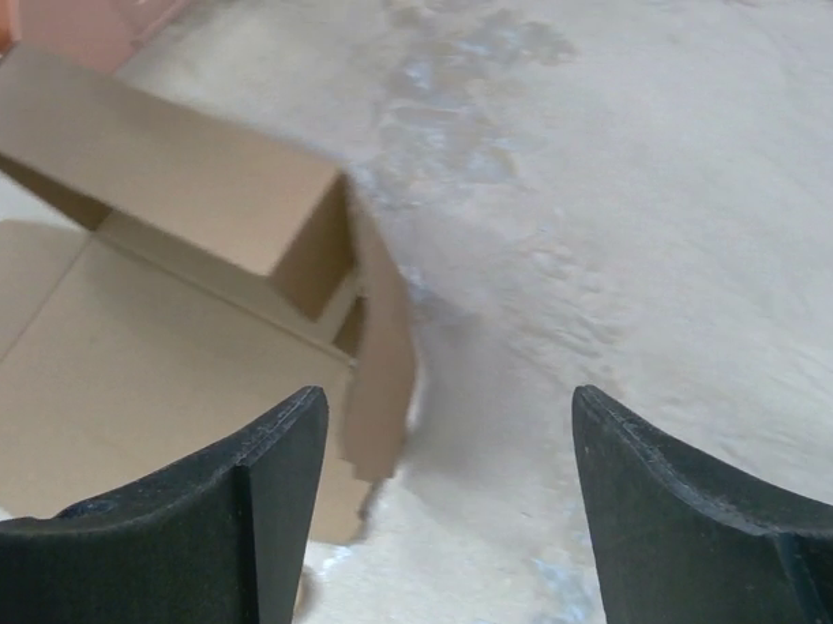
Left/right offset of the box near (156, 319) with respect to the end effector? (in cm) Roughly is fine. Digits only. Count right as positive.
-16

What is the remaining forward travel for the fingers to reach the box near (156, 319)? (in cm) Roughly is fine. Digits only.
12

